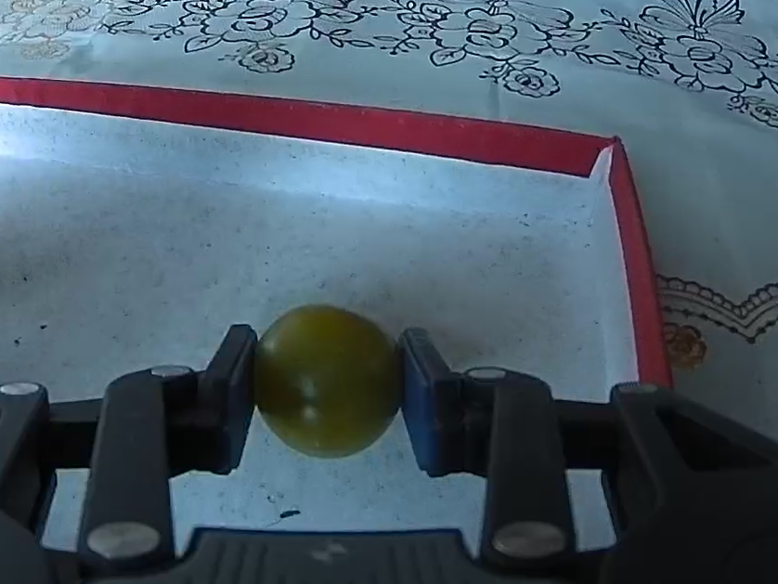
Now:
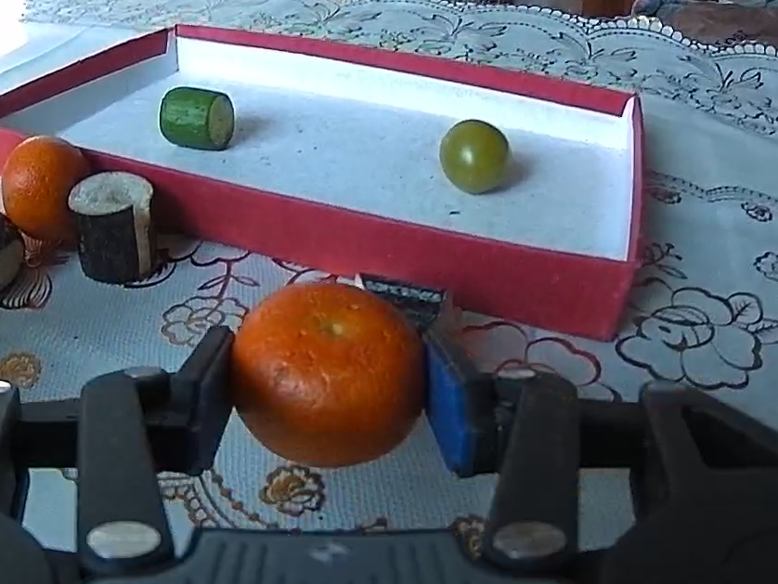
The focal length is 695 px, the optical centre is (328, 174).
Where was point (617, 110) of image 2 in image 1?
[585, 167]
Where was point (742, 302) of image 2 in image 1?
out of view
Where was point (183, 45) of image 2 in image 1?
out of view
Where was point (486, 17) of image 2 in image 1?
out of view
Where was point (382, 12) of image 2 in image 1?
out of view
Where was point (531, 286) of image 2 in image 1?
out of view
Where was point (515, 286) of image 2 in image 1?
out of view
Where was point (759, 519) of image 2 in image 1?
on the gripper
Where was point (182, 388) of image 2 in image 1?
on the gripper
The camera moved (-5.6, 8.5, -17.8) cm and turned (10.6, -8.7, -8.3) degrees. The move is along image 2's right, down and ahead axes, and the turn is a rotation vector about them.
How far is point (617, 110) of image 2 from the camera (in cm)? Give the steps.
In image 1: (585, 167)
Lens distortion: too large to triangulate
Estimated depth ≈ 36.9 cm
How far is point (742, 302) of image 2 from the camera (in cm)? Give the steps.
In image 1: out of view, so can't triangulate
Estimated depth ≈ 24.6 cm
